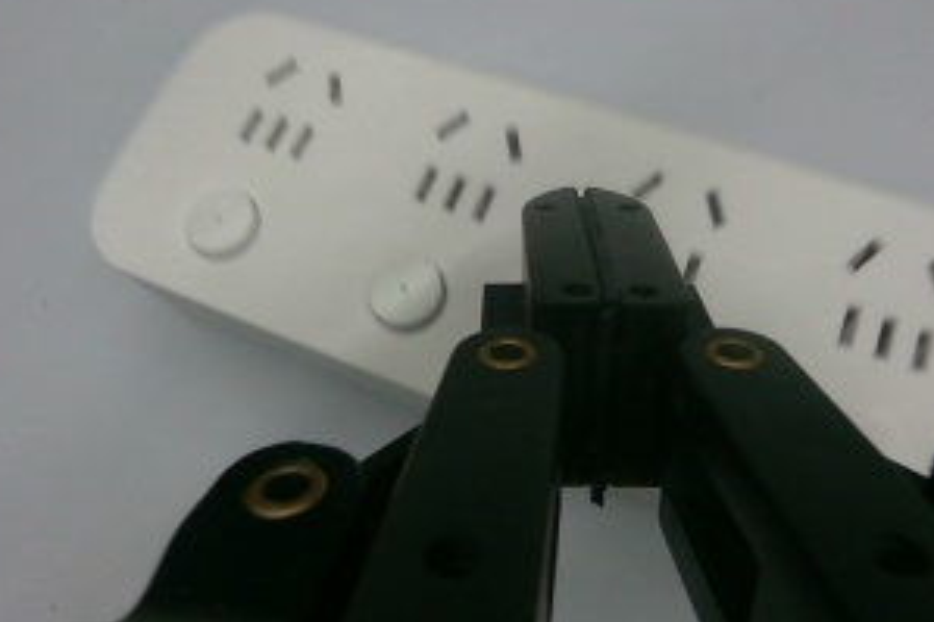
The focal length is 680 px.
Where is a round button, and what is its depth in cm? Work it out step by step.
Position in the image: (407, 285)
Edges: (372, 310), (442, 282)
Size in the image = sqrt((442 - 372)**2 + (310 - 282)**2) = 75 px
Actual size ~ 1.4 cm
Distance = focal length * actual size / size in the image = 680 * 1.4 / 75 = 12.7 cm
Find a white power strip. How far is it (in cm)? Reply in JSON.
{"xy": [332, 164], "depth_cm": 14.0}
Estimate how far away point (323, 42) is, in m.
0.152
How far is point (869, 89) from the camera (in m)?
0.173
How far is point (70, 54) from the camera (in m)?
0.198
